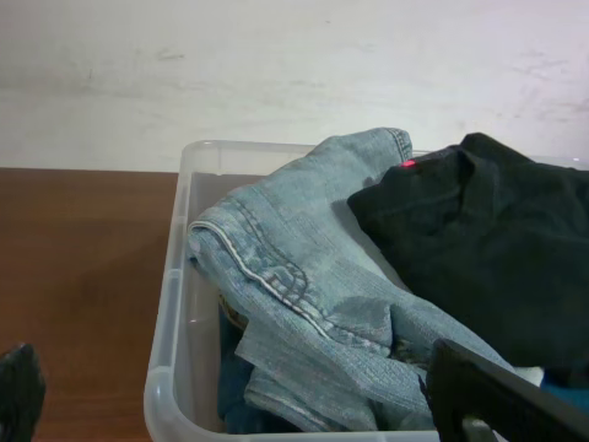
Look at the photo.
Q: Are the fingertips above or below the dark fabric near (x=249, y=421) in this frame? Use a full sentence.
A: The fingertips appear above the dark fabric near (x=249, y=421) in the frame.
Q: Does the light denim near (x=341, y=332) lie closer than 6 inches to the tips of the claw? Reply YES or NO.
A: YES.
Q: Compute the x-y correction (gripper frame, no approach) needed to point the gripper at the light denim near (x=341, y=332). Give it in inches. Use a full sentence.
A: Aligning the claw with the light denim near (x=341, y=332) in the gripper's own frame takes 1.7 inches to the right and 1.5 inches down.
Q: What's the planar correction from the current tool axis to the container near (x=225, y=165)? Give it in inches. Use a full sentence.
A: The in-plane displacement from the gripper axis to the container near (x=225, y=165) amounts to 0.5 inches to the left and 1.4 inches down.
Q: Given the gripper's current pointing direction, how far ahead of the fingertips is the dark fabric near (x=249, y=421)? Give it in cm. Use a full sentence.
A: The fingertips would draw level with the dark fabric near (x=249, y=421) after a forward move of 5.6 centimeters.
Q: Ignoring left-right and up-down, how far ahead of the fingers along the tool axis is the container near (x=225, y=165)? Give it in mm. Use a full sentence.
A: The forward distance from the fingertips along the tool axis to the container near (x=225, y=165) is 264 millimeters.
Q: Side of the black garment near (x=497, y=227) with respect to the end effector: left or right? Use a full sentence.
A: The side of the gripper that the black garment near (x=497, y=227) is on is the right.
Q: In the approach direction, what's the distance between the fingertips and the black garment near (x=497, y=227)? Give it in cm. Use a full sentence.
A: Projected onto the approach axis, the distance from the fingertips to the black garment near (x=497, y=227) comes to 13.3 centimeters.
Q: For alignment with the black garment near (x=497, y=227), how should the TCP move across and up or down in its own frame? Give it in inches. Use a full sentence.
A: The in-plane displacement from the gripper axis to the black garment near (x=497, y=227) amounts to 5.9 inches to the right and 1.2 inches down.
